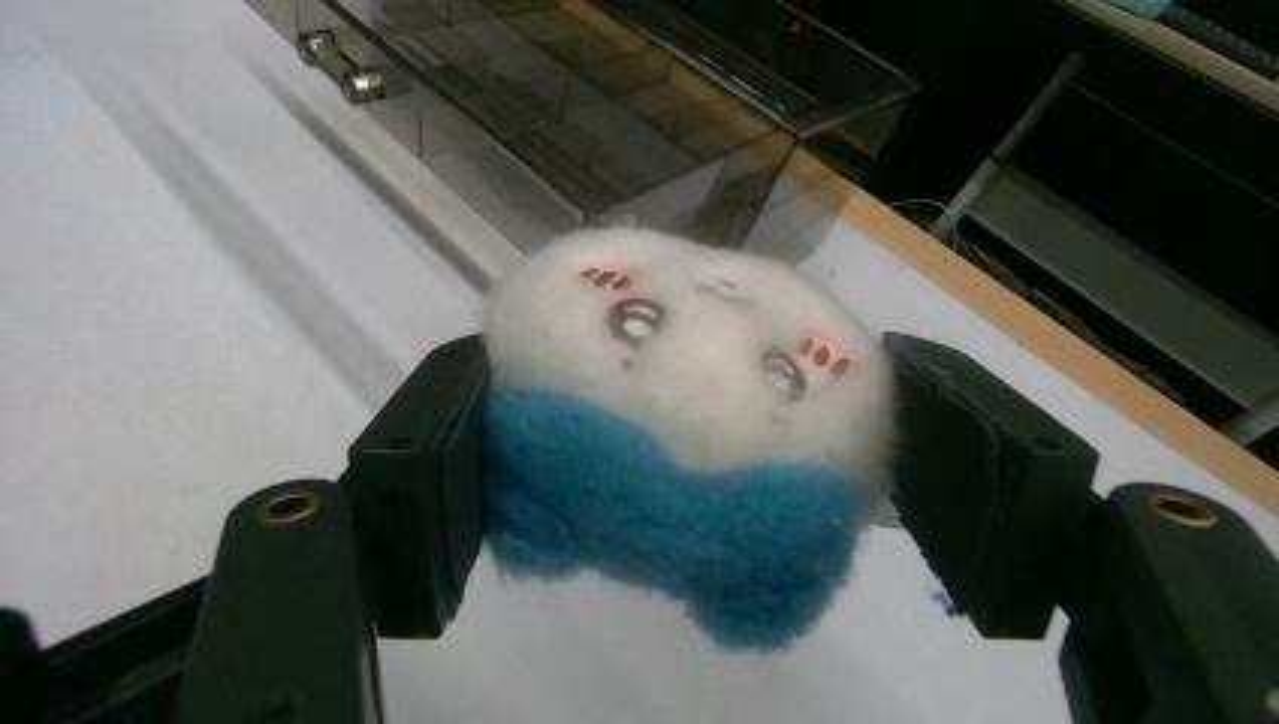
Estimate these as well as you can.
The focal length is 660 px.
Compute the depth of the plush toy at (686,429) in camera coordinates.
That's 7.6cm.
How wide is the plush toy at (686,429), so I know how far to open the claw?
That'd be about 5.5cm.
